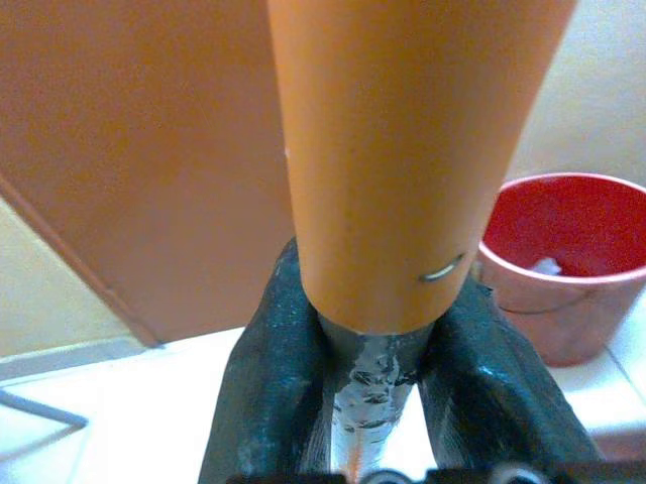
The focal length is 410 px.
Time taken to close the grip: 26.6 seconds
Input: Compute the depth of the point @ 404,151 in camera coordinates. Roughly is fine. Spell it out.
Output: Two inches.
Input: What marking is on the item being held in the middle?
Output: It has a small, slightly curved mark near its lower end.
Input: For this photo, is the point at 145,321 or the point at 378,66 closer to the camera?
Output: The point at 378,66.
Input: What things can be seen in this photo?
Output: There is an orange cylinder, a pair of black gripper fingers, a red bucket, a brown panel and a white floor.
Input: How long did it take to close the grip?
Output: It took 26.6 seconds to close the grip.
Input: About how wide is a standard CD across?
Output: A standard CD is about 12 centimetres across.
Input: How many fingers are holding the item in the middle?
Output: Two fingers are holding it.
